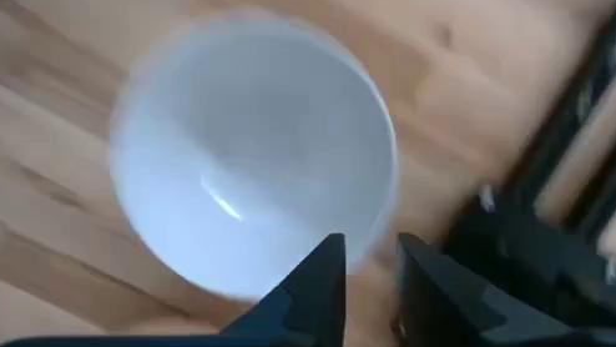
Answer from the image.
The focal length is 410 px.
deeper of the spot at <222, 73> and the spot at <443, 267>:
the spot at <222, 73>
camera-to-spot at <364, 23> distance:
280mm
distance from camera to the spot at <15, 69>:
298mm
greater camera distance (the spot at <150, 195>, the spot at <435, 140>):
the spot at <435, 140>
